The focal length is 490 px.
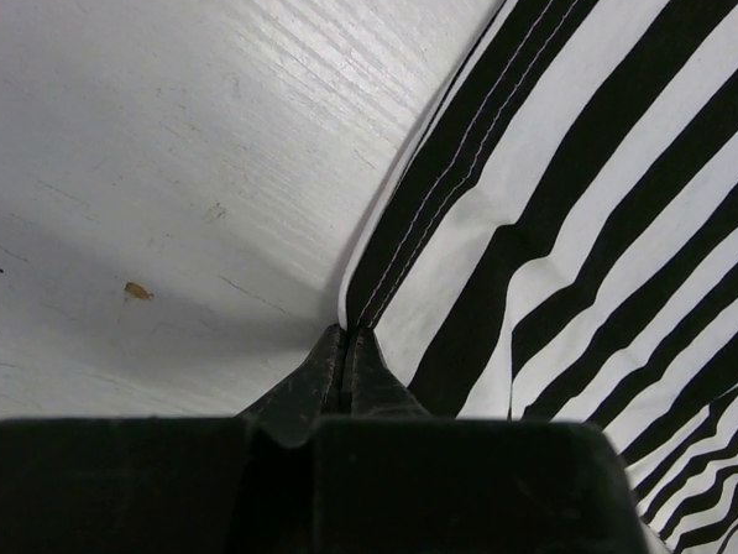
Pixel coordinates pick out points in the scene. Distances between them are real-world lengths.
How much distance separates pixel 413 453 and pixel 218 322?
0.363 feet

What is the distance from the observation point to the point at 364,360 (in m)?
0.111

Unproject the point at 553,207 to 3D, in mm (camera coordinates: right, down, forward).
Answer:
(57, -22, 150)

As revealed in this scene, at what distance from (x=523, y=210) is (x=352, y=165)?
5.6cm

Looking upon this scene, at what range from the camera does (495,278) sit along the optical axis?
15.6 centimetres

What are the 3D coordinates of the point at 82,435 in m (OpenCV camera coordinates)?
(-0.020, 0.011, 0.034)

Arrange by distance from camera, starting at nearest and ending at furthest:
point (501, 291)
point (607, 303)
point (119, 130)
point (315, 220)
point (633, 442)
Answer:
point (119, 130) < point (315, 220) < point (501, 291) < point (607, 303) < point (633, 442)

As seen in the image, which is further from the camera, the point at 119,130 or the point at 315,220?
the point at 315,220

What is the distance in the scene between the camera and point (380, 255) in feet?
0.459

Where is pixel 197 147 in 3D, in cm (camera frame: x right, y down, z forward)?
(-3.9, -3.0, 11.2)

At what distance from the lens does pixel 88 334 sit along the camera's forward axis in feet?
0.407

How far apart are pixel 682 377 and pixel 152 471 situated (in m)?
0.249

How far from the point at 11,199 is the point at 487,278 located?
0.418 ft

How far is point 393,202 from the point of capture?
134mm

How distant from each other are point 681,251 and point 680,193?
0.085 ft

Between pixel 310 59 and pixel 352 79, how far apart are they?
0.036 ft

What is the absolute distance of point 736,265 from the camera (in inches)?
7.61

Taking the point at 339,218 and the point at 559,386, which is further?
the point at 559,386

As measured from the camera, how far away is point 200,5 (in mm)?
99

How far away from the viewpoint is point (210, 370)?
14.1 cm

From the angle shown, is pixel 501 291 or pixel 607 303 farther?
pixel 607 303

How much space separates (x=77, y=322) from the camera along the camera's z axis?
0.400ft

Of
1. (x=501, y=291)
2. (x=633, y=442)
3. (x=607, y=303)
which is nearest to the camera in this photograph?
(x=501, y=291)
